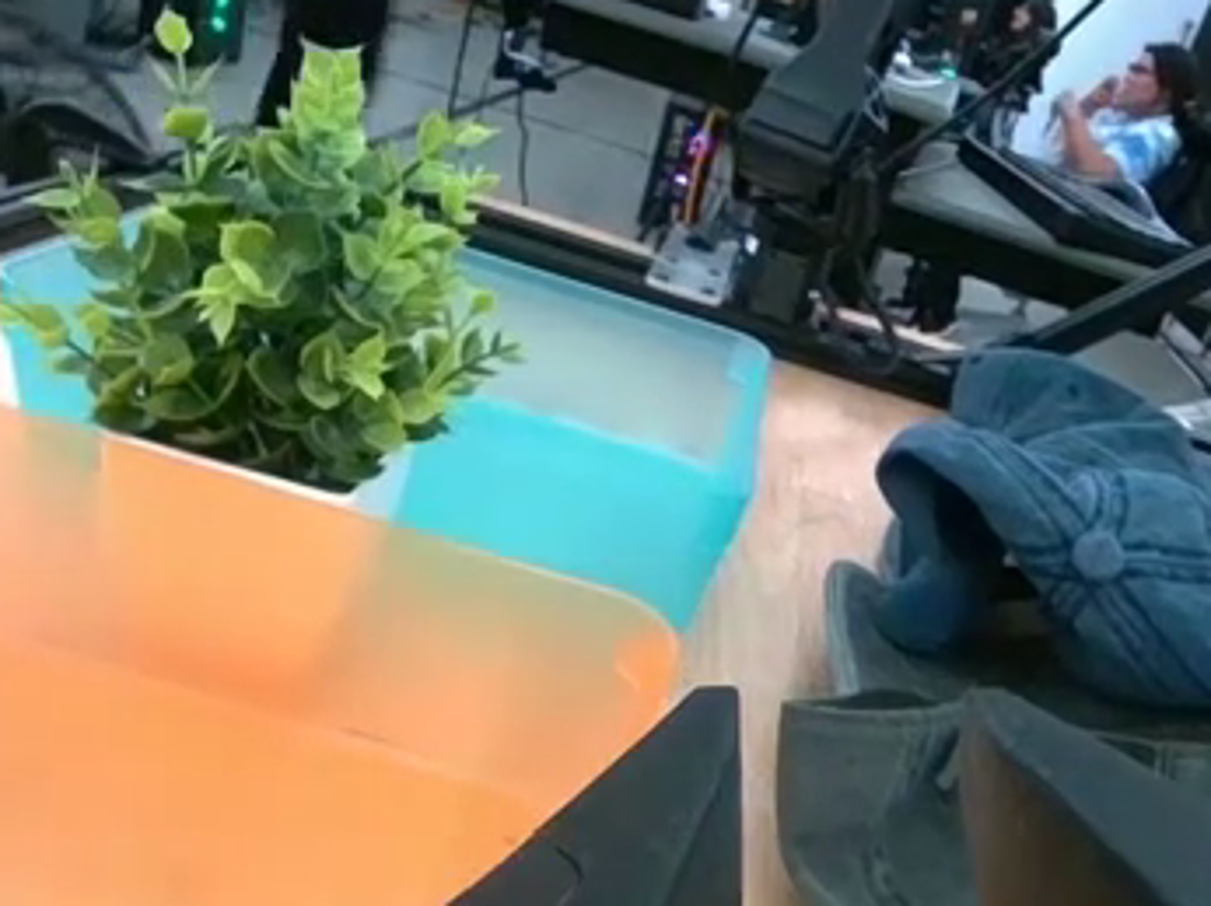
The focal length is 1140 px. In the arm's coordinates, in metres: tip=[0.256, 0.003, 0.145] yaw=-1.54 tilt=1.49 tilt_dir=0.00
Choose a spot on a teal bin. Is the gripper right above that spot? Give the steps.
Teal bin: pixel (589, 473)
Where the gripper would land: below the image
Error right in the image ≈ -0.033 m
Error up in the image ≈ 0.233 m
Image right, in the arm's axes = (cos(yaw), sin(yaw)) = (cos(-1.54), sin(-1.54)) = (0.031, -1.000)
Image up, in the arm's axes = (-sin(yaw), cos(yaw)) = (1.000, 0.031)
Move = error right × image right + error up × image up = -0.033 × (0.031, -1.000) + 0.233 × (1.000, 0.031) = (0.232, 0.040) m
New position = tip + move = (0.256, 0.003) + (0.232, 0.040) = (0.488, 0.043) m
Distance to move = √(0.232² + 0.040²) = 0.235 m
Lined up (within 0.02 m)? 0.235 ≥ 0.02, so no
